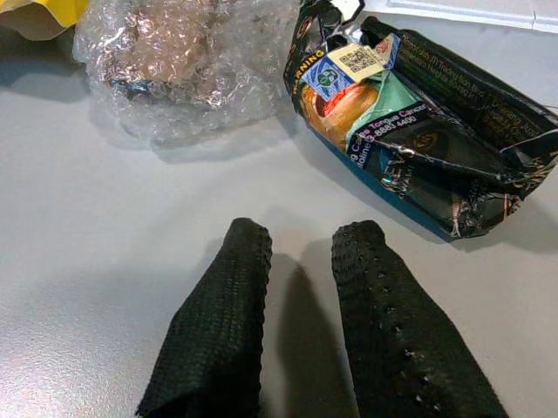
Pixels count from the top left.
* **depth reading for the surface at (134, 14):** 127 millimeters
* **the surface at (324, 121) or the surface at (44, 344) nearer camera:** the surface at (44, 344)
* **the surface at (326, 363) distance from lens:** 85 millimeters
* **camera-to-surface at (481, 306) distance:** 97 millimeters
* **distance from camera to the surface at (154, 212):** 115 millimeters
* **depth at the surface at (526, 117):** 97 millimeters
